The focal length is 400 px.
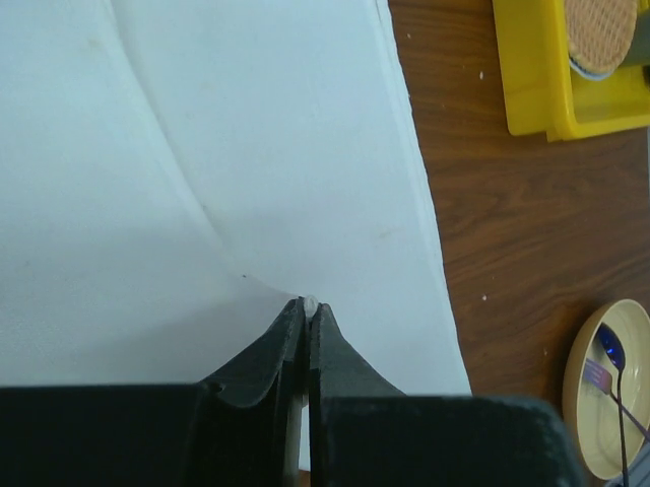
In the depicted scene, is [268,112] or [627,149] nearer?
[268,112]

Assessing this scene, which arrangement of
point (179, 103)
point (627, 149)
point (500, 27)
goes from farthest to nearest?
1. point (627, 149)
2. point (500, 27)
3. point (179, 103)

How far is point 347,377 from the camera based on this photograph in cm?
8.0

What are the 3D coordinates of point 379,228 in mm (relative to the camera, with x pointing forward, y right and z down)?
(282, 34, -13)

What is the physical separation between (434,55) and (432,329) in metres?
0.215

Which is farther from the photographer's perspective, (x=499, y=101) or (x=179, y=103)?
(x=499, y=101)

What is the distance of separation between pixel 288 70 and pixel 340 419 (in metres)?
0.244

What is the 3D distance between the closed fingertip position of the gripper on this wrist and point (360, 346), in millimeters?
137

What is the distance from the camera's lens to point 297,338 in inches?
4.18

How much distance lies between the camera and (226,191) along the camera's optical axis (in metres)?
0.222

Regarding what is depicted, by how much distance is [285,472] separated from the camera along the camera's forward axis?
7.2 centimetres

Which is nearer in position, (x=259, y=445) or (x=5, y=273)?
(x=259, y=445)

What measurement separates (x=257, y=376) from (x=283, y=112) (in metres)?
0.193

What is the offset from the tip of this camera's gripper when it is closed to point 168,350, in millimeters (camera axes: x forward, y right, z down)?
(59, -78, 30)

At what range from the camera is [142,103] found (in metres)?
0.198

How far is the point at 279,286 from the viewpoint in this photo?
241 mm

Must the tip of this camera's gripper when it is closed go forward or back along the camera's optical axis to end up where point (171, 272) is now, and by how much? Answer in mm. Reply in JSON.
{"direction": "forward", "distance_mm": 59}

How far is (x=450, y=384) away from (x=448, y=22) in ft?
0.964

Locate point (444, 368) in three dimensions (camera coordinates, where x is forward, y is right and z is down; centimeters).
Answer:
(32.0, 9.2, 9.9)

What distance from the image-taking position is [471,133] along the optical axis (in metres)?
0.334

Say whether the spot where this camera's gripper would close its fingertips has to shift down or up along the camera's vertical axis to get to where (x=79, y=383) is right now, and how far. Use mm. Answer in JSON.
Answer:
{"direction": "down", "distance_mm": 41}

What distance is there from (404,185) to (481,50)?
0.152 meters

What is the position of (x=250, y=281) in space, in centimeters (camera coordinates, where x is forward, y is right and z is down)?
(23.1, -4.7, 2.0)

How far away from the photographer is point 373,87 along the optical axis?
276 millimetres

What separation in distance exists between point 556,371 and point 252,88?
0.409 metres

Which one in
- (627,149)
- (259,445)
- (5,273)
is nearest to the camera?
(259,445)

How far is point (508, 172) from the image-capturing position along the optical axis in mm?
362
